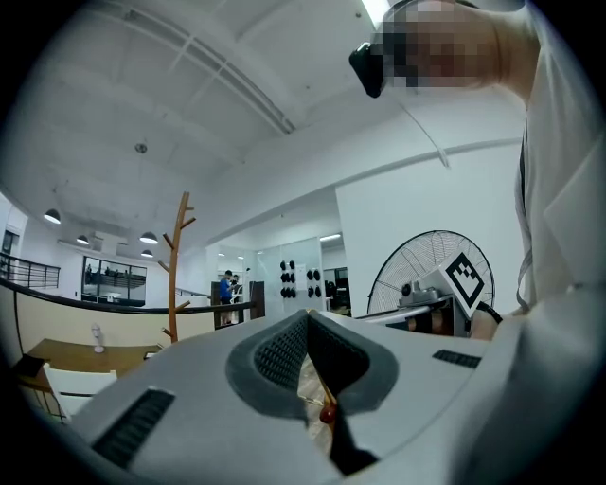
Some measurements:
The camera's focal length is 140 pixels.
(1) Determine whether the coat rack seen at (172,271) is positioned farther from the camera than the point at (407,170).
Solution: no
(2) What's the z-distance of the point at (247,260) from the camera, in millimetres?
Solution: 4645 mm
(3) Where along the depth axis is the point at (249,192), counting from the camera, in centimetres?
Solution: 218.9 cm
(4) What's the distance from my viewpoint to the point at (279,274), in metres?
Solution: 4.198 m
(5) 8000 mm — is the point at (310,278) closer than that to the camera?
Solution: yes
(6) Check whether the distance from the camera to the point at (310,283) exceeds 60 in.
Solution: yes
